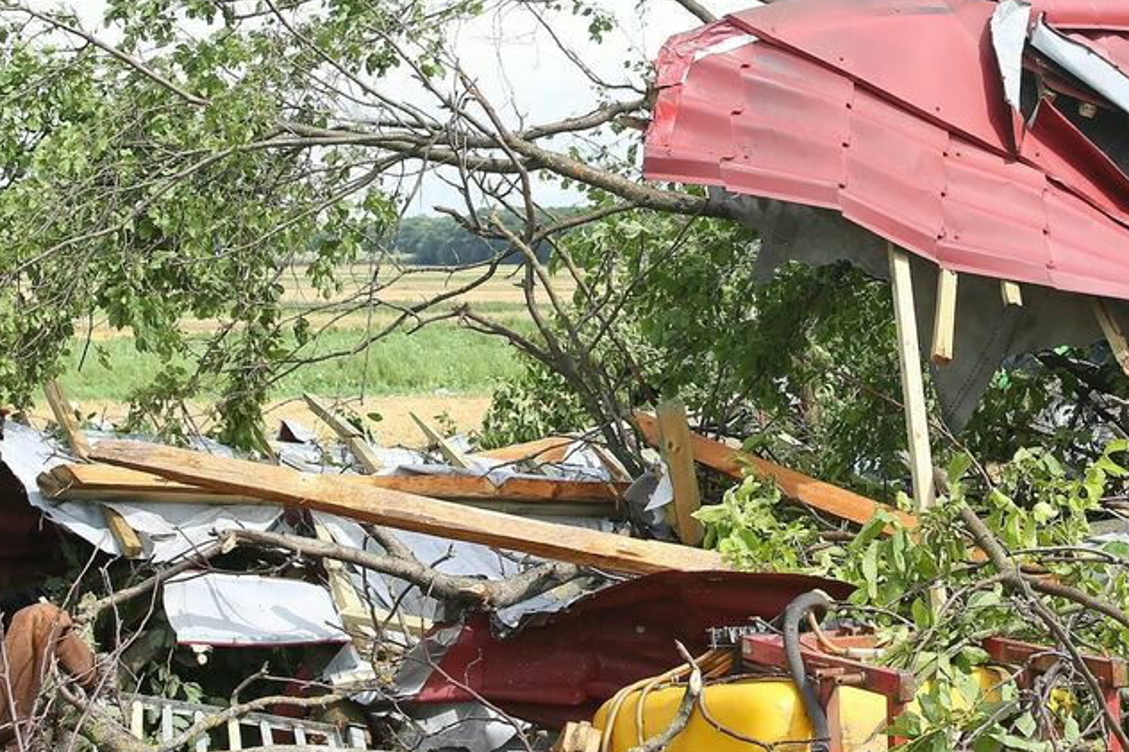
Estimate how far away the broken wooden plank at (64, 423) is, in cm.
765.6
